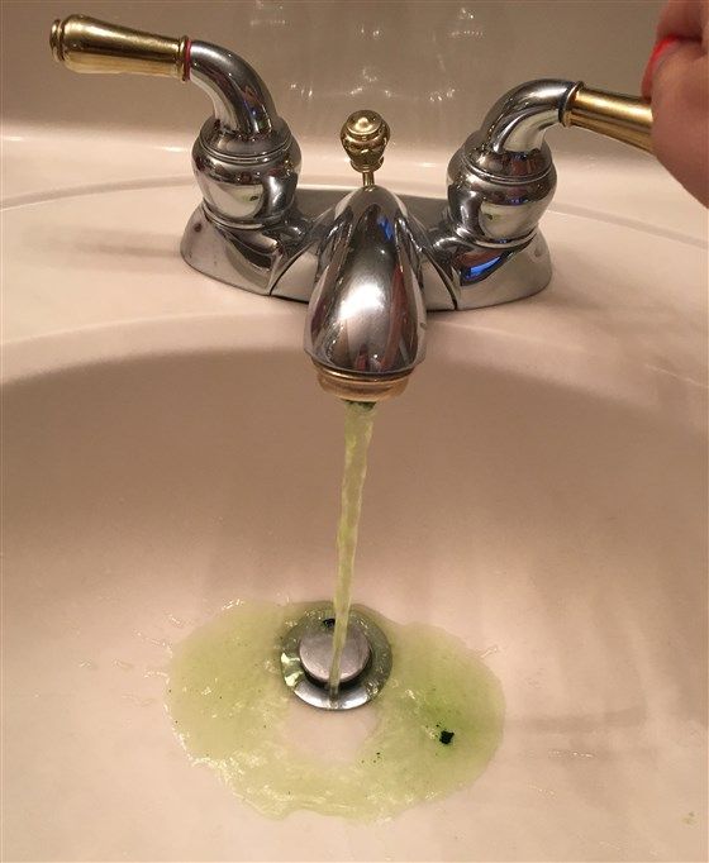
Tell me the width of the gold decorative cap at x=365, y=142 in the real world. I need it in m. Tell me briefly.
Width-wise, the gold decorative cap at x=365, y=142 comes in at 0.019m.
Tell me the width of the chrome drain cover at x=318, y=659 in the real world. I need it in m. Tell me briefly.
Width-wise, the chrome drain cover at x=318, y=659 comes in at 0.055m.
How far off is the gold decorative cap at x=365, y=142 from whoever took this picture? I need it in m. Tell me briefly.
Looking through the camera, the gold decorative cap at x=365, y=142 is about 0.529m away.
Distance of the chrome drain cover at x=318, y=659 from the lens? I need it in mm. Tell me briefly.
The distance between the lens and the chrome drain cover at x=318, y=659 is 624mm.
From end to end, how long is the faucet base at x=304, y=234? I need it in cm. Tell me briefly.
The length of the faucet base at x=304, y=234 is about 17.2cm.
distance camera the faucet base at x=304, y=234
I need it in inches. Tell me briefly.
Measured from the camera, the faucet base at x=304, y=234 is 22.8in away.
